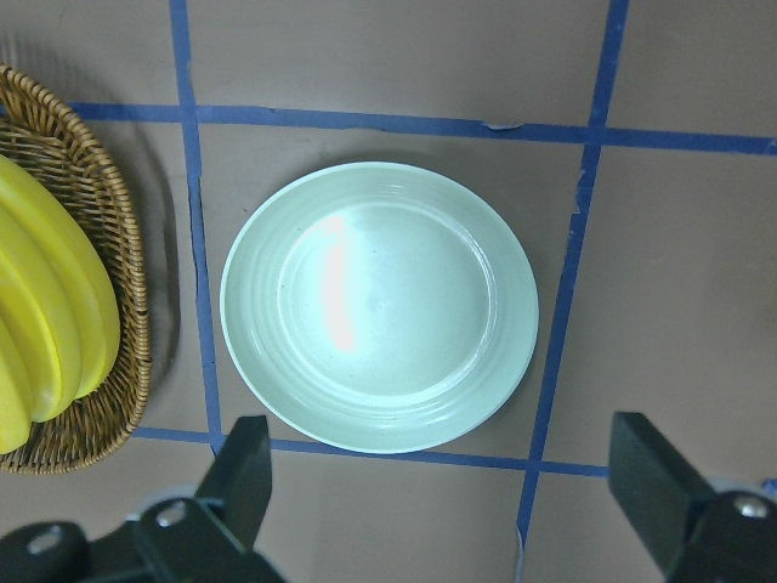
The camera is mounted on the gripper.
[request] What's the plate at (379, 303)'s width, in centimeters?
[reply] 20 cm or so.
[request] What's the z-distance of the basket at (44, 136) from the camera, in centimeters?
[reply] About 34 cm.
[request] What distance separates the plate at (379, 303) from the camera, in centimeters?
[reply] It's roughly 37 cm from the lens.
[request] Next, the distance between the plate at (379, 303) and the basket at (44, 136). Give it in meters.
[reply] Close to 0.22 m.
